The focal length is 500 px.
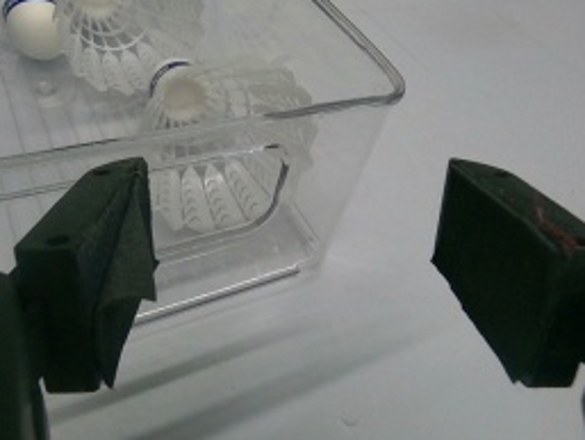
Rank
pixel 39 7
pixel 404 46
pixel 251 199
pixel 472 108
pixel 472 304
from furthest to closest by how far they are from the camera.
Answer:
pixel 404 46
pixel 472 108
pixel 39 7
pixel 251 199
pixel 472 304

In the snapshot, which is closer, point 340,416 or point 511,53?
point 340,416

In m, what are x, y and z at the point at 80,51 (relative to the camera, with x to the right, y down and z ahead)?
(-0.097, -0.077, 0.221)

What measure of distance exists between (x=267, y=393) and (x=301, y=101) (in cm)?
9.3

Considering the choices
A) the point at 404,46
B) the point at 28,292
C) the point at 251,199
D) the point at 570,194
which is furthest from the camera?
the point at 404,46

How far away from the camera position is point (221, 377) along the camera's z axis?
0.483 ft

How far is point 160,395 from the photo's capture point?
13.9 cm

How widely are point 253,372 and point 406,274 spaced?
7.4 centimetres

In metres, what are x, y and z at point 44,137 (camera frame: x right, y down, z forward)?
(-0.101, -0.033, 0.197)

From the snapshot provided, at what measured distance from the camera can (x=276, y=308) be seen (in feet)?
0.550

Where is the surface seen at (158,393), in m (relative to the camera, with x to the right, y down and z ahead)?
(-0.039, 0.050, 0.139)

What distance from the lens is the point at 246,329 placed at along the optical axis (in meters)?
0.160

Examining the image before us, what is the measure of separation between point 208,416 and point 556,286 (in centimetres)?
10.0

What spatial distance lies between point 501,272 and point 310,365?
8.3 cm

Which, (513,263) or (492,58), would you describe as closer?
(513,263)

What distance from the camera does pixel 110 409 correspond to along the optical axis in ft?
0.438

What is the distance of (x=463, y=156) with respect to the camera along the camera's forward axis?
0.254 metres

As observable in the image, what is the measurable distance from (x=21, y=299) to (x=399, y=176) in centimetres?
18.6

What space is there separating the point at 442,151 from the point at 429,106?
0.128 ft

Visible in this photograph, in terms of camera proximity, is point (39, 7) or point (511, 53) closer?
point (39, 7)

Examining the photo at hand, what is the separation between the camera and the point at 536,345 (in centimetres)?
8.1

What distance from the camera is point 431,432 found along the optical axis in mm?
151

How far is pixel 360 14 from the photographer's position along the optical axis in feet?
1.110
